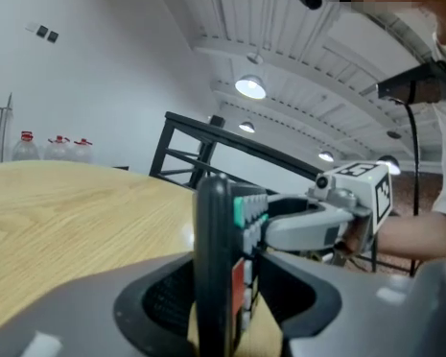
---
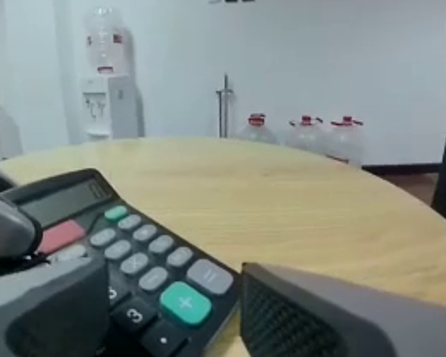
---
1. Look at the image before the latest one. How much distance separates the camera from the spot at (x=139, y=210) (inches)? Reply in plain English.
7.9 in or so.
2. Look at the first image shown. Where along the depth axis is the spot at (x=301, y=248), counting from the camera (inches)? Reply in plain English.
4.7 in or so.
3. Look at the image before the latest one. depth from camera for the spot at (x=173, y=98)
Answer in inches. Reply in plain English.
It's about 105.8 in away.
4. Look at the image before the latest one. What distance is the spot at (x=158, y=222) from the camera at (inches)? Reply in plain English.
Approximately 7.6 in.
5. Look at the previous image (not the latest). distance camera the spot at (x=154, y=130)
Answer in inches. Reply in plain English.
Approximately 100.2 in.
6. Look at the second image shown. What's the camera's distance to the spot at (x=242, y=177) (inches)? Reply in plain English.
I'd say 12.4 in.
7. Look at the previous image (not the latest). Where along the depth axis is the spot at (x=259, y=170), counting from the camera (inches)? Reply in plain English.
The depth is 230.5 in.
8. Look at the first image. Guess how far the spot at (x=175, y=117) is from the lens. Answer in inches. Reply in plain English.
The depth is 31.7 in.
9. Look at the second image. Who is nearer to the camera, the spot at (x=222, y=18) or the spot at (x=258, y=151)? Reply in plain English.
Should be the spot at (x=258, y=151).
